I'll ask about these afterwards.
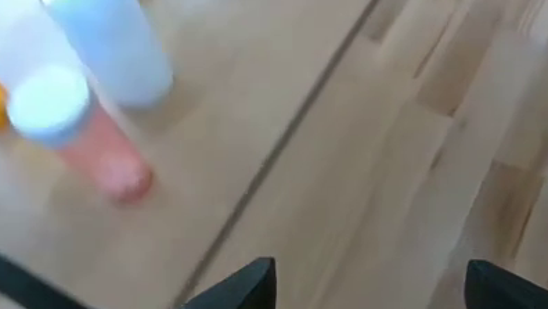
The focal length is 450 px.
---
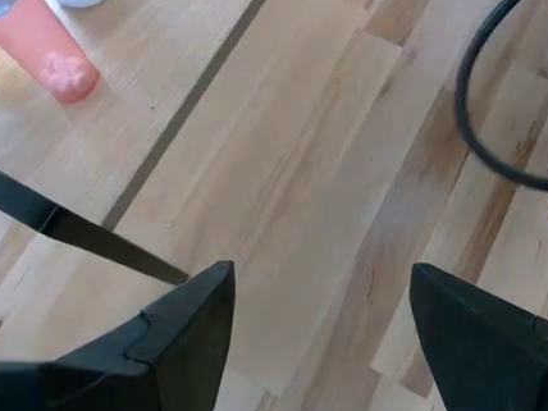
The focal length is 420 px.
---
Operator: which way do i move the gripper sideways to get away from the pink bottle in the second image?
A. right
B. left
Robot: A
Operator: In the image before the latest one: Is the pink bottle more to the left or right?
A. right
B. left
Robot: B
